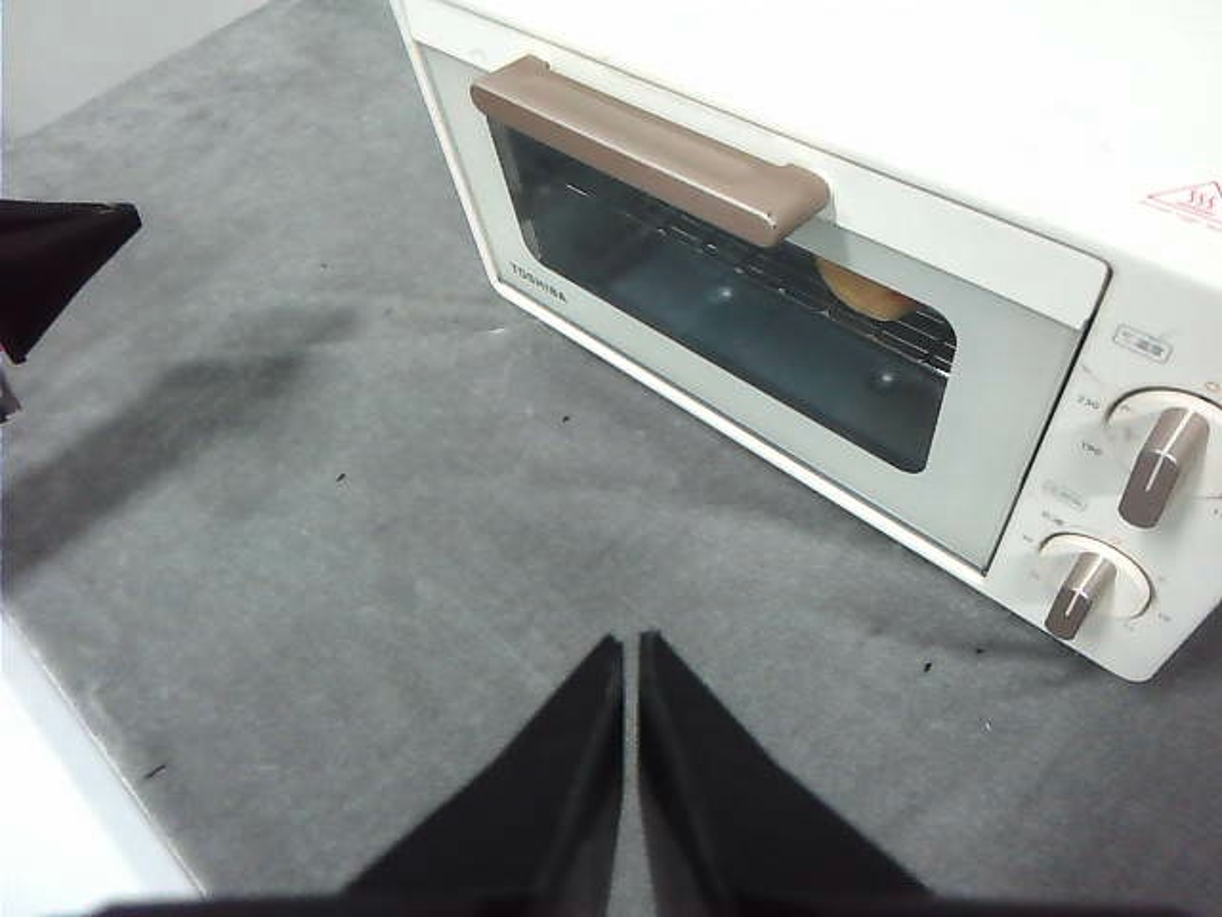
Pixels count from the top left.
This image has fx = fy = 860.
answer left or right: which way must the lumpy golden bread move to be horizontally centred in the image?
left
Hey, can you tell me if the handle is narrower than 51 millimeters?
yes
